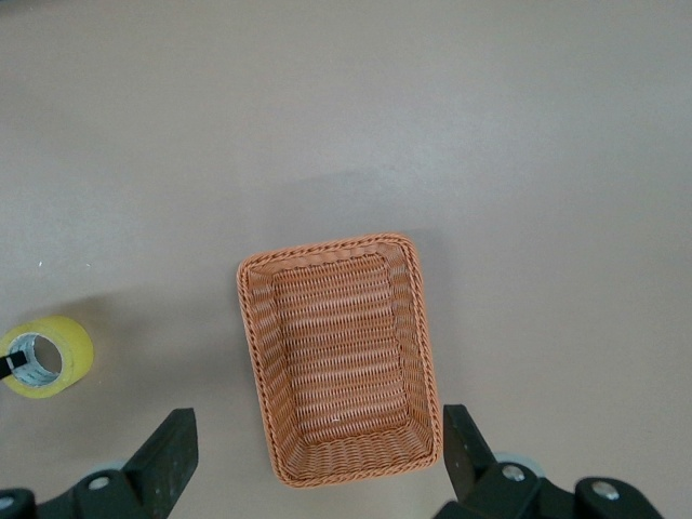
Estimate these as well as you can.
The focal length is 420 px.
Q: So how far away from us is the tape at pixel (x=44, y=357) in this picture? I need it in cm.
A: Approximately 63.0 cm
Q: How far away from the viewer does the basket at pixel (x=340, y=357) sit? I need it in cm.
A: Approximately 62.6 cm
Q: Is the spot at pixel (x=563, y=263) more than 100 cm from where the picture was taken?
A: No
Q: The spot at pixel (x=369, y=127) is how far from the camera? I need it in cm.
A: Approximately 59.5 cm
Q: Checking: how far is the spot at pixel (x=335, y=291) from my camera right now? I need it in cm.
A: Approximately 61.6 cm
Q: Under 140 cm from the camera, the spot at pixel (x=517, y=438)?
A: Yes
